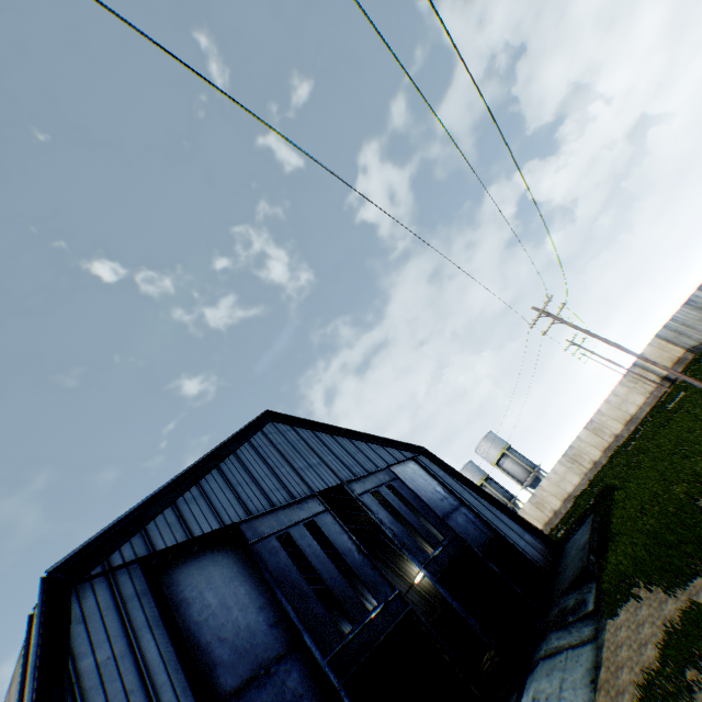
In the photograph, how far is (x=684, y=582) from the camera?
961 centimetres

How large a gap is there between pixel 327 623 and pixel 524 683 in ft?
26.1

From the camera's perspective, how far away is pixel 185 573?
11719 millimetres

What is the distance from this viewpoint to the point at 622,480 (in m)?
23.8

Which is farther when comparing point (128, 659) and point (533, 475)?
point (533, 475)

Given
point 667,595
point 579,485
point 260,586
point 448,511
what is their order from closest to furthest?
1. point 667,595
2. point 260,586
3. point 448,511
4. point 579,485

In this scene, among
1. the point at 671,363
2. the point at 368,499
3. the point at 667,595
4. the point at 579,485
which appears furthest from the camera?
the point at 579,485

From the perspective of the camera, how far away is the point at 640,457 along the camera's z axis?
2192 cm

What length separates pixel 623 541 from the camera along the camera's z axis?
15.5 m

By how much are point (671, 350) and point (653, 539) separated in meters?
32.5

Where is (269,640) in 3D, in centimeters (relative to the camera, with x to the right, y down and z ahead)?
(-258, 913, 1109)

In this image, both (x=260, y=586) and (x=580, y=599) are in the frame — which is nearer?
(x=260, y=586)

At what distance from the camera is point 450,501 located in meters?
22.9

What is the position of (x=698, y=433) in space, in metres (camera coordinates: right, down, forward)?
(15.45, 3.69, 15.62)

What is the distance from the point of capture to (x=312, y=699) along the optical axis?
33.5 feet

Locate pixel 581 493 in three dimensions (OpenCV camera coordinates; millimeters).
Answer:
(25511, 15694, 38781)

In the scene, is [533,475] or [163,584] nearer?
[163,584]

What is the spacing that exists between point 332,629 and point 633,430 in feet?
133

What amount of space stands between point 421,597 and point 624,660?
21.6 m

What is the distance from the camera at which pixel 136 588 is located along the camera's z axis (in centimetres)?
1020

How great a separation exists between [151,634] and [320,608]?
5235mm

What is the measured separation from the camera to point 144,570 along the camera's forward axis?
34.6ft

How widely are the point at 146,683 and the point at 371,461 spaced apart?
51.3 feet
